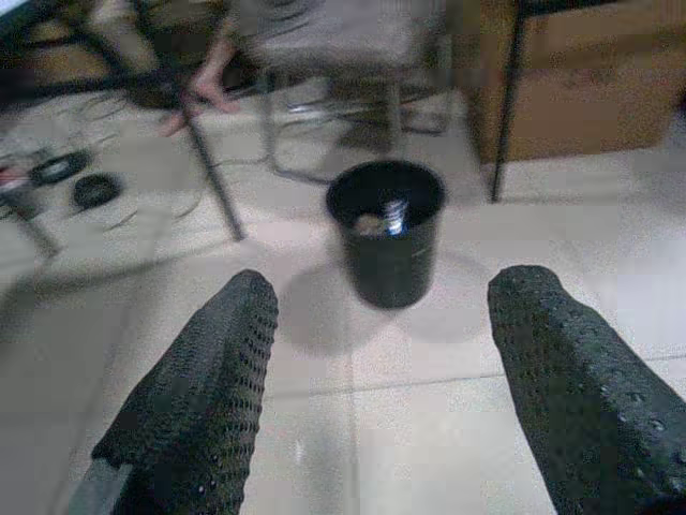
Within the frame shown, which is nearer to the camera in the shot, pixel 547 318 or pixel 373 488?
pixel 547 318

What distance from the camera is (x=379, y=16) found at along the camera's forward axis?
1066 millimetres

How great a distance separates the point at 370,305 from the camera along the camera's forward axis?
3.257ft

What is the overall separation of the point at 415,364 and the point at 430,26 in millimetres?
789

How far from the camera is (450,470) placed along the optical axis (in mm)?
749

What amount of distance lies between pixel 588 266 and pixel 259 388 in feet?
3.468

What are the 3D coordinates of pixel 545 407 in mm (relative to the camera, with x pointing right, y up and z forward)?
(34, -25, 75)

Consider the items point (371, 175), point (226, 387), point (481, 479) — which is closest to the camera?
point (226, 387)

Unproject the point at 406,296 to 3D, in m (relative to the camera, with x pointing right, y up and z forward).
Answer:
(0.129, -0.080, 0.950)

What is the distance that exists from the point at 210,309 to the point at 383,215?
951 mm

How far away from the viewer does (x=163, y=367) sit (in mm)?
66

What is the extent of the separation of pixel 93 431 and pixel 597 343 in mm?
1022

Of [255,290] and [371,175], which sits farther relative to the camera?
[371,175]

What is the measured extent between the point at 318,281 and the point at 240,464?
984mm

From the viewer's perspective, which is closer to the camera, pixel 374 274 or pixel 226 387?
pixel 226 387

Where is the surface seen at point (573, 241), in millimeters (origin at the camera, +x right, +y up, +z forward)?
(538, 43, 1035)

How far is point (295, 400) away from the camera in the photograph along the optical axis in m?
0.869

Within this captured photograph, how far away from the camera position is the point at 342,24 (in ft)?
3.508

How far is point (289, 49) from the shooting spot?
3.403ft

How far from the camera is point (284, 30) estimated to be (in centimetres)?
110.1

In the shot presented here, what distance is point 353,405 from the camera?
849 millimetres

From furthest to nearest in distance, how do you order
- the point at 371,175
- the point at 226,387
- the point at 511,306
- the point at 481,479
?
the point at 371,175 > the point at 481,479 > the point at 511,306 > the point at 226,387

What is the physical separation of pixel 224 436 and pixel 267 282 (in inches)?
1.53
